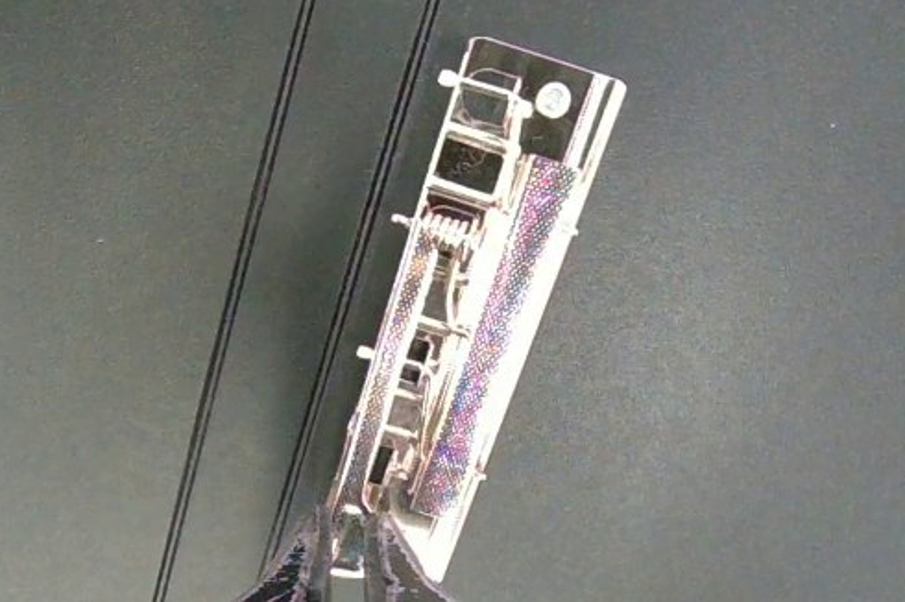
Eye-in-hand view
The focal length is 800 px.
The forward distance from the fingertips along the approach axis to the metal clip located at x=530, y=108 is 4.8 centimeters.
The TCP must translate sideways to align with the metal clip located at x=530, y=108, by 3.1 centimeters right.
